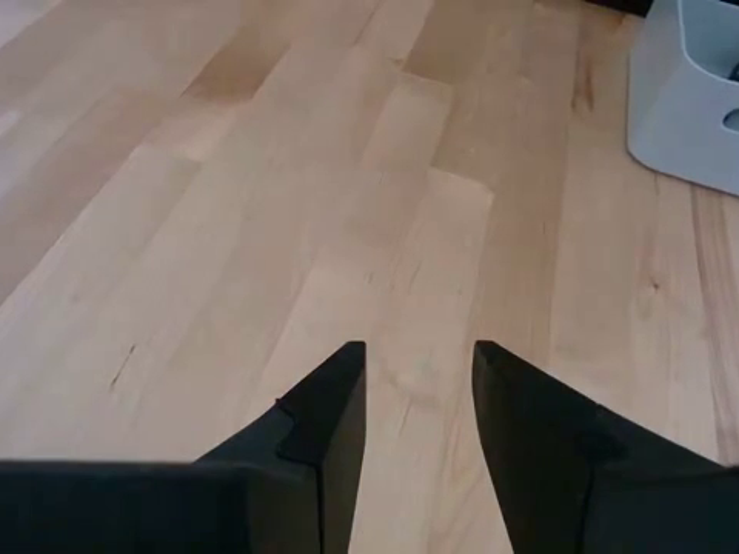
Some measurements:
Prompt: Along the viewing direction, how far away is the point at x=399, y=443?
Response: About 9.5 inches from the camera.

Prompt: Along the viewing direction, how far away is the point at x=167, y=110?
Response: About 13.9 inches from the camera.

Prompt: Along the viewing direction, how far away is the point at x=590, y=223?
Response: About 13.3 inches from the camera.

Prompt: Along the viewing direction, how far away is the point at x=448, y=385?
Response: About 10.3 inches from the camera.

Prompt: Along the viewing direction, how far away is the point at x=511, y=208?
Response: About 13.3 inches from the camera.

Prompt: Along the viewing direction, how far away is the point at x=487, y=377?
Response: About 3.5 inches from the camera.

